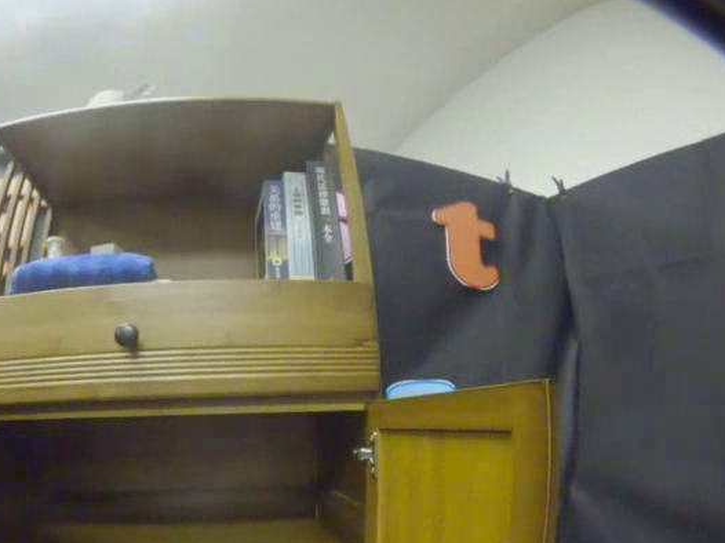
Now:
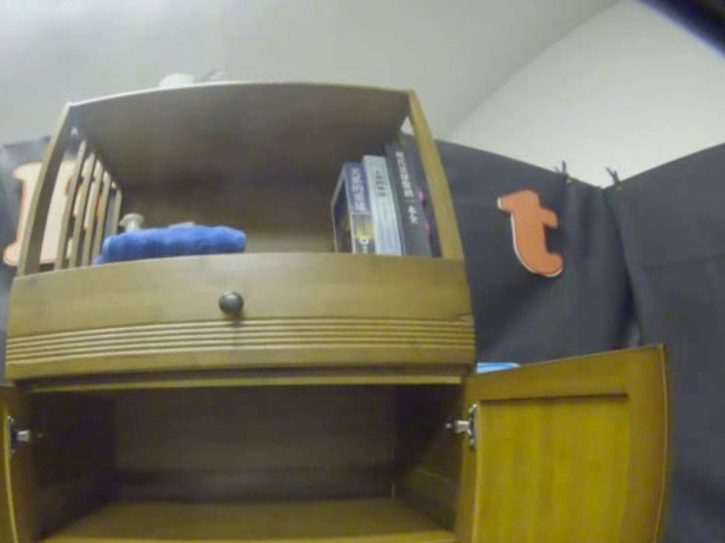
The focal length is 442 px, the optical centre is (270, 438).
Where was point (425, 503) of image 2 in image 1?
[341, 526]
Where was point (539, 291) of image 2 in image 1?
[472, 305]
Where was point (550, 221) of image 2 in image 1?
[487, 233]
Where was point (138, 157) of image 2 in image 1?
[66, 176]
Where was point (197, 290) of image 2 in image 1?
[98, 321]
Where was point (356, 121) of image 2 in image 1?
[279, 137]
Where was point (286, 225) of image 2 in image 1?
[216, 242]
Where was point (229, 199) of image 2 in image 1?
[160, 215]
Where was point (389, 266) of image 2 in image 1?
[293, 292]
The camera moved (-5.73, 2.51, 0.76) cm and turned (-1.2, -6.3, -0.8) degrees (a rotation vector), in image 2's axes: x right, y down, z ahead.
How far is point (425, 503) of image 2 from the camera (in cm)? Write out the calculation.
Same point in image 1: (341, 526)
Lens distortion: too large to triangulate
Depth ≈ 65.0 cm
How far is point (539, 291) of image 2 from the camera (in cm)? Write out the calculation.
Same point in image 1: (472, 305)
Lens distortion: too large to triangulate
Depth ≈ 86.8 cm
